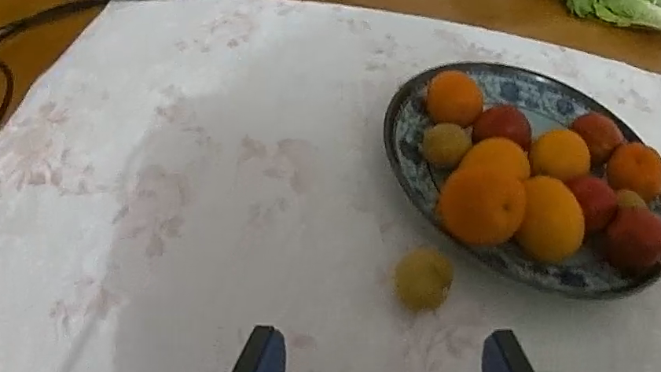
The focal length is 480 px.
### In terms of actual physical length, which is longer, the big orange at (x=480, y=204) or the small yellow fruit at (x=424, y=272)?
The big orange.

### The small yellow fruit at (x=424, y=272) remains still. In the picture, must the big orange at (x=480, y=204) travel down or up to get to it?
Down.

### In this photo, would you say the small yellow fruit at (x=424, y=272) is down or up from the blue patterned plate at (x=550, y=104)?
Down.

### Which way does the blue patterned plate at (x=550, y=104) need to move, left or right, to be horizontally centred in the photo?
Left.

